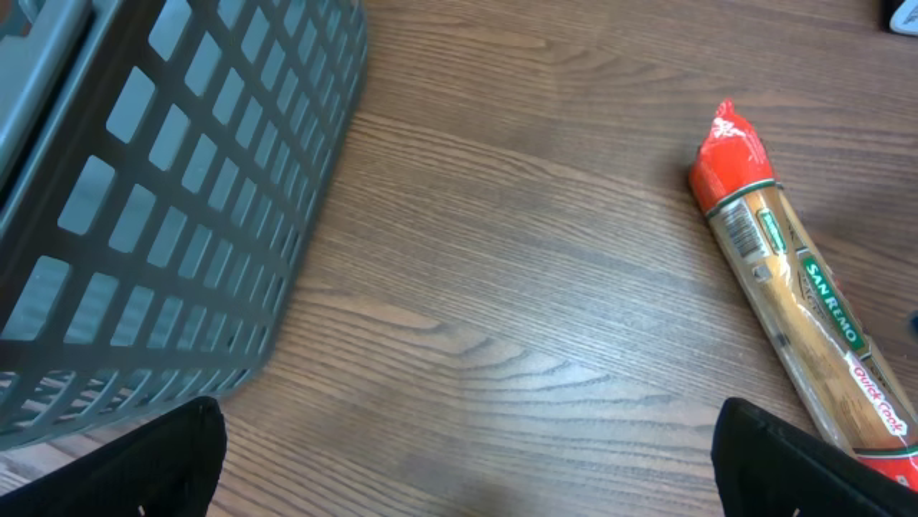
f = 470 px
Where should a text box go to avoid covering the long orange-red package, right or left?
left
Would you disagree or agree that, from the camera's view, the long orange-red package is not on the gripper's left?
agree
